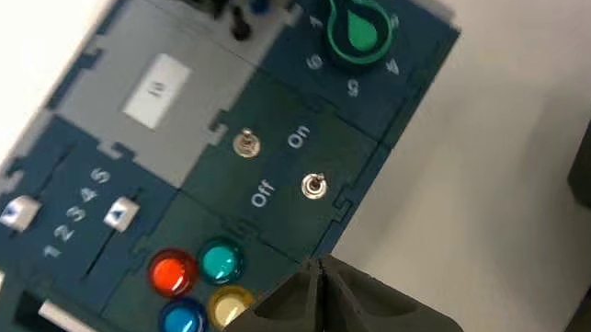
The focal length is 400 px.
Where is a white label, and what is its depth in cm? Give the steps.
Location: (156, 90)
Endpoints: (138, 121), (177, 60)
Apparent size = √((177 − 138)² + (121 − 60)²) = 72 px
Actual size ≈ 5.0 cm
Depth = focal length × actual size ÷ apparent size = 400 × 5.0 ÷ 72 = 27.8 cm
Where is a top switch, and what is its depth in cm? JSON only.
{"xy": [246, 143], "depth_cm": 27.2}
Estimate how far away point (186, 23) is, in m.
0.275
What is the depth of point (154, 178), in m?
0.270
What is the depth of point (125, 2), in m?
0.273
